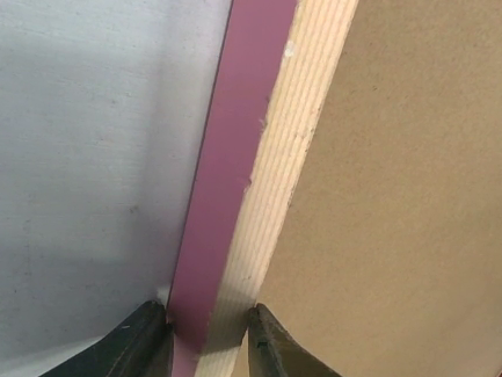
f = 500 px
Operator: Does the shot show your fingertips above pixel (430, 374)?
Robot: yes
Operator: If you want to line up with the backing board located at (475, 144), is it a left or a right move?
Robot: right
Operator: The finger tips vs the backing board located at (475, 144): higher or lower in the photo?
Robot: lower
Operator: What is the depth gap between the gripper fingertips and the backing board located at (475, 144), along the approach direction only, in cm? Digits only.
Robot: 6.1
